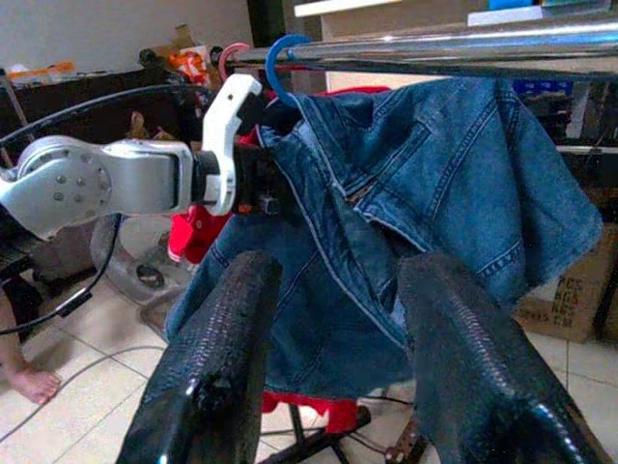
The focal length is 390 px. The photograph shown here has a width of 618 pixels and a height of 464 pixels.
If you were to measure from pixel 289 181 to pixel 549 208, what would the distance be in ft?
0.881

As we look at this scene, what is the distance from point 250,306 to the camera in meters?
0.072

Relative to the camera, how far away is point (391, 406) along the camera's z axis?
36.99 inches

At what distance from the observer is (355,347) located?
1.500 ft

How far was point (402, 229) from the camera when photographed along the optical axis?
0.356 m

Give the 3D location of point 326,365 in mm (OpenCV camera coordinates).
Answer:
(21, 166, 463)

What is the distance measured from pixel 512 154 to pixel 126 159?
36.3 centimetres

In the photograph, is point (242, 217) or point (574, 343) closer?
point (242, 217)

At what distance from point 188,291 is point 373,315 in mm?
193

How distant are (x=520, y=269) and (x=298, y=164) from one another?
0.229 meters

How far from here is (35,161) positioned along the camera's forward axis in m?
0.255

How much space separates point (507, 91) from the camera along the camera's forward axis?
38.9 centimetres

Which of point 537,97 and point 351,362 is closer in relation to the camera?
point 351,362

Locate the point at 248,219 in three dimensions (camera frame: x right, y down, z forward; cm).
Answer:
(-6.1, -0.8, 38.6)

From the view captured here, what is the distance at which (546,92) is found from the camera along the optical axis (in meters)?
0.899

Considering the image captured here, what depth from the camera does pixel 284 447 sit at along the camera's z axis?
0.903m

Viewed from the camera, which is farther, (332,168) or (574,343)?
(574,343)

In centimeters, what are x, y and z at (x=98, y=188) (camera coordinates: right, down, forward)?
(-15.6, -2.9, 28.3)

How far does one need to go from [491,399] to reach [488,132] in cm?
36.7

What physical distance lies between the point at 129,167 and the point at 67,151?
0.042 m

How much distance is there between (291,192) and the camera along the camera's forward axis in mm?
370
